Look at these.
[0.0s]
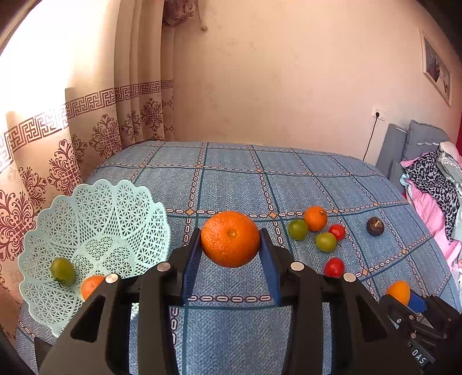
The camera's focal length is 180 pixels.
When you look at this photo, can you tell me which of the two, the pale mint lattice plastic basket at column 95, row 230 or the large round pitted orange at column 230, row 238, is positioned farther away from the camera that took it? The pale mint lattice plastic basket
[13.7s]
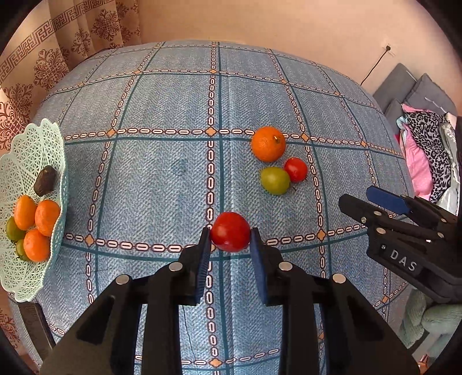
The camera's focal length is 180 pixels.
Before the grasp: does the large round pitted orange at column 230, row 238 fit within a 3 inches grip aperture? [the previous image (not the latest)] Yep
